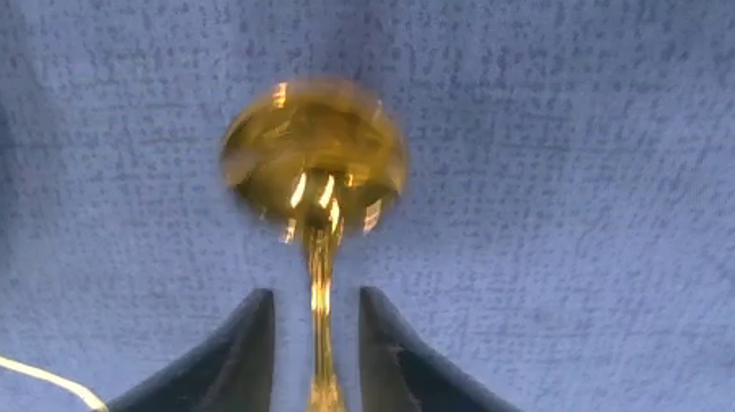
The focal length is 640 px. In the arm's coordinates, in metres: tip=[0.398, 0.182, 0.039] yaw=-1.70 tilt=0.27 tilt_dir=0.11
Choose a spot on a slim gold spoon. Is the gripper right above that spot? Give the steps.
Slim gold spoon: at (312, 163)
Where the gripper would land: (316, 277)
Error right in the image ≈ -0.001 m
Error up in the image ≈ 0.036 m
Image right, in the arm's axes = (cos(yaw), sin(yaw)) = (cos(-1.70), sin(-1.70)) = (-0.129, -0.992)
Image up, in the arm's axes = (-sin(yaw), cos(yaw)) = (0.992, -0.129)
Move = error right · image right + error up · image up = -0.001 · (-0.129, -0.992) + 0.036 · (0.992, -0.129) = (0.036, -0.004) m
New position = tip + move = (0.398, 0.182) + (0.036, -0.004) = (0.434, 0.178) m
Distance to move = √(0.036² + (-0.004)²) = 0.036 m
Lined up (within 0.02 m)? 0.036 ≥ 0.02, so no
